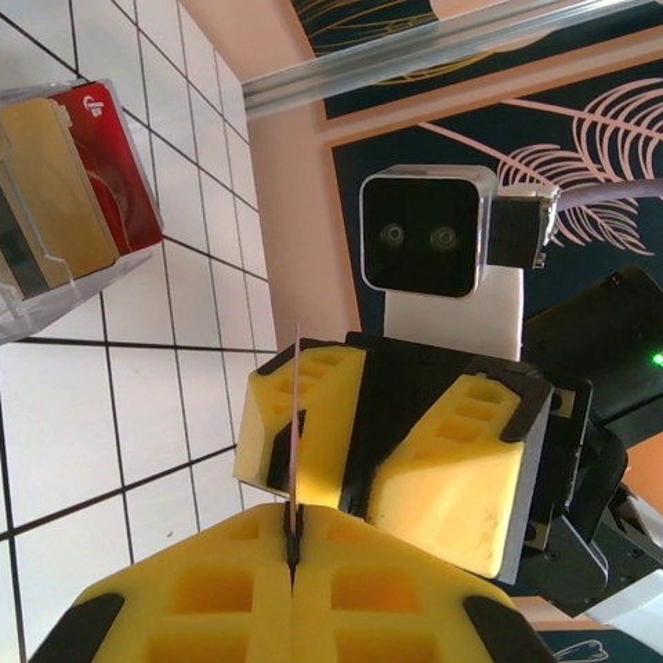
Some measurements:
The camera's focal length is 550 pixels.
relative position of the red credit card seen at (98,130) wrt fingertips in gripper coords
10.1 cm to the left; 4.1 cm up; 23.6 cm forward
